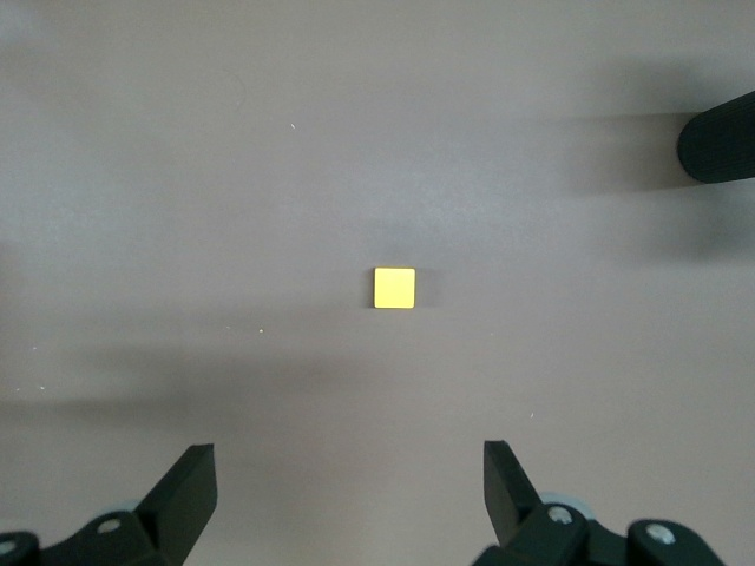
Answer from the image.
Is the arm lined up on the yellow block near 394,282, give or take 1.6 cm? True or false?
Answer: False
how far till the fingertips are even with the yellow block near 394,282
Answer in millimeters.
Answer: Around 406 mm
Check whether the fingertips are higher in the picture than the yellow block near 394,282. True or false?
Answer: False
